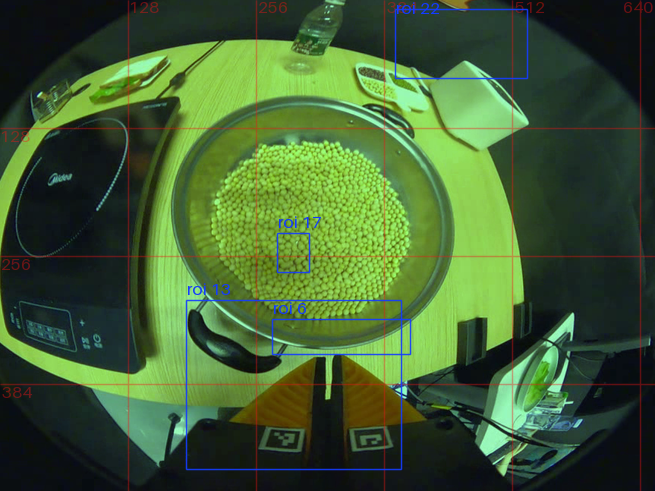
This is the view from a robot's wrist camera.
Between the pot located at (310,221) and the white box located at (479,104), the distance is 13.7 inches.
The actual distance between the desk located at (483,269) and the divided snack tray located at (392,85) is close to 15.0 inches.
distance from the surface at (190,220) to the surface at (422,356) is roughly 11.5 inches
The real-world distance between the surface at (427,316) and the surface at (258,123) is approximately 12.1 inches.
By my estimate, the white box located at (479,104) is 10.5 inches from the camera.
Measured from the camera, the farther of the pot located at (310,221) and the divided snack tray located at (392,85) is the divided snack tray.
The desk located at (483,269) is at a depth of 12.0 inches.
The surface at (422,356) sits 9.6 inches from the camera.
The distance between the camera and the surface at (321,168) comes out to 10.0 inches.
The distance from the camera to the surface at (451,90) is 12.8 inches.
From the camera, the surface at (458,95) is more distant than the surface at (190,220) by 5.1 inches.
